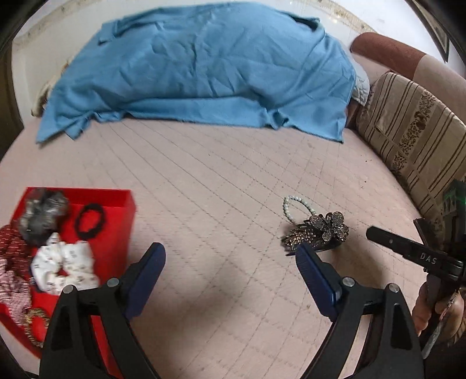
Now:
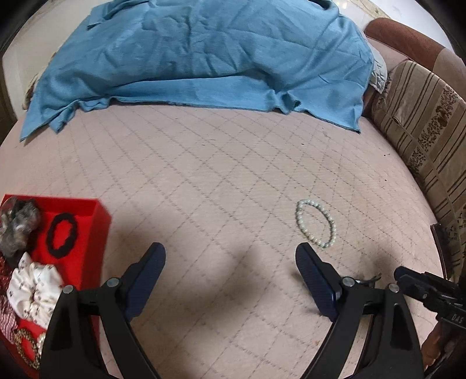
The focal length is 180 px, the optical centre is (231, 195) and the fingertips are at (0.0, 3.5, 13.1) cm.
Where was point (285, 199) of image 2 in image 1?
[274, 195]
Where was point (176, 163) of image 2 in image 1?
[187, 169]
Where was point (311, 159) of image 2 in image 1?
[296, 166]
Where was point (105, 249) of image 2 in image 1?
[131, 235]
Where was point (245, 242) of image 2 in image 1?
[243, 226]
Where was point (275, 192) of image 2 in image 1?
[266, 190]
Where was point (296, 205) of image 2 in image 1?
[284, 200]
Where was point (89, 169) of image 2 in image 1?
[112, 171]
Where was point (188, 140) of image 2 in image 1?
[196, 150]
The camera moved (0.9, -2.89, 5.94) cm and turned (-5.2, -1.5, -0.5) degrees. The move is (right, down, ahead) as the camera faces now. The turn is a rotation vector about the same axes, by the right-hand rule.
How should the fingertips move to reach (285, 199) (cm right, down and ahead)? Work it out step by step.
In image 1: (274, 195)
Lens distortion: small
Corrected for the turn = (274, 195) rotated by (5.2, 1.5, 0.5) degrees = (279, 179)
Parallax in y = 179 − 199 = -20 px
Pixels from centre = 179 − 195 = -16 px
Depth = (focal length × move down − pixels from centre × move ahead) ÷ parallax = (180 × (-2.89) − (-16) × 5.94) ÷ (-20) = (-520.2 − (-95.04)) ÷ (-20) = -425.16 ÷ (-20) = 21.3 cm
Right of the camera ≈ 6.6 cm
Down from the camera ≈ 0.4 cm
Offset = (right, down, depth) − fingertips = (6.6, 0.4, 21.3) − (0.0, 3.5, 13.1) = (6.6, -3.1, 8.2) cm
Would closing now pinch that exact spot? no
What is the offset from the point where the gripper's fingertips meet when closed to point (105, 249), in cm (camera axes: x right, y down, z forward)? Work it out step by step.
In image 1: (131, 235)
Lens distortion: too large to triangulate
Depth by eye ≈ 14.6 cm
Right of the camera ≈ -12.9 cm
Down from the camera ≈ 5.6 cm
Offset = (right, down, depth) − fingertips = (-12.9, 5.6, 14.6) − (0.0, 3.5, 13.1) = (-12.9, 2.1, 1.5) cm
Would closing now pinch that exact spot? no
